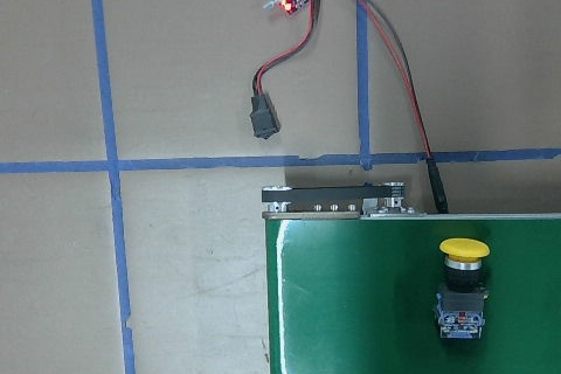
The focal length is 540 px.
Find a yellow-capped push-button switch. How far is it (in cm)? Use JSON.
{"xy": [462, 249], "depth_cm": 44.2}
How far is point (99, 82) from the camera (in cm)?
50.9
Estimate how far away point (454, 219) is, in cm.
44.6
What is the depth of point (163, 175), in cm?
52.1
